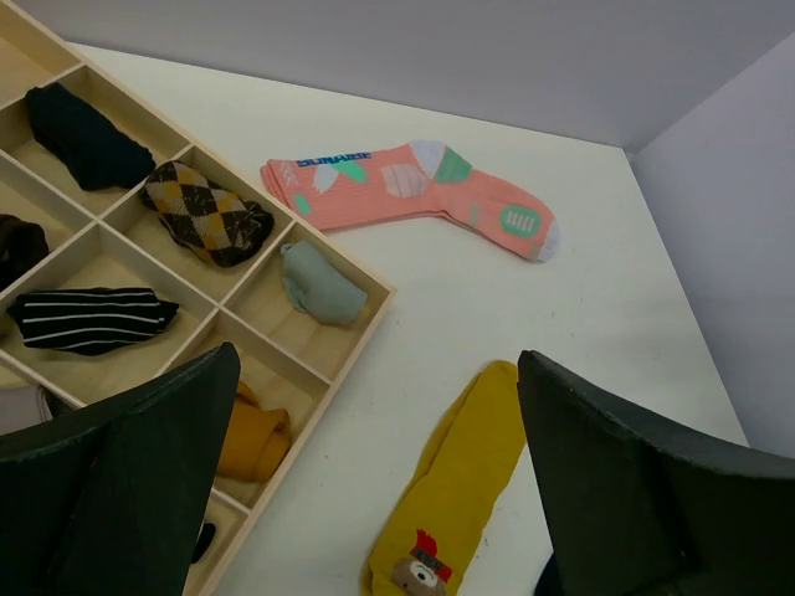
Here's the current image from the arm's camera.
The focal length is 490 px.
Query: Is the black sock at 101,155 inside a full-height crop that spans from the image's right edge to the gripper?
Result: No.
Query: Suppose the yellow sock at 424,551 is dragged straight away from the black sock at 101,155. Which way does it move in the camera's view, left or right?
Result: Right.
